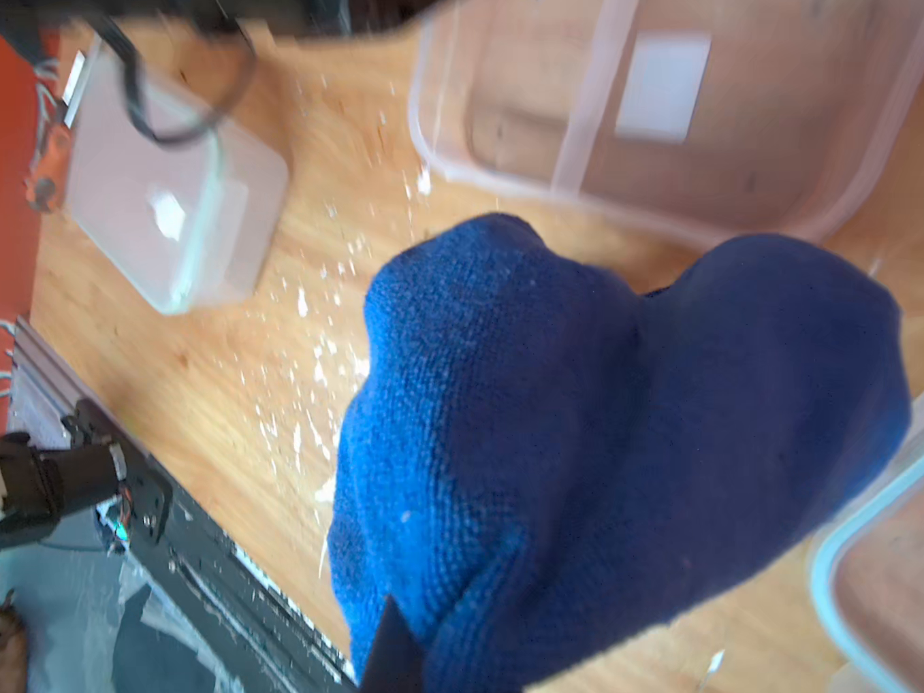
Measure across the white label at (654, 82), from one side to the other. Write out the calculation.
Real size ≈ 3.5 cm
Edge pixels: (627, 76), (698, 93)
Size in the image = √((698 - 627)² + (93 - 76)²) = 73 px
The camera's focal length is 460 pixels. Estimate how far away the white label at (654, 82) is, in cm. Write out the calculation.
Distance from the camera = focal length × real size / size in the image = 460 × 3.5 / 73 = 22.1 cm
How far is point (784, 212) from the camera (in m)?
0.212
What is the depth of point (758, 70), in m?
0.215
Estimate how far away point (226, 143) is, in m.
0.309
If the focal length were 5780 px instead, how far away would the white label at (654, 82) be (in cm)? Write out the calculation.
Distance from the camera = focal length × real size / size in the image = 5780 × 3.5 / 73 = 277.1 cm
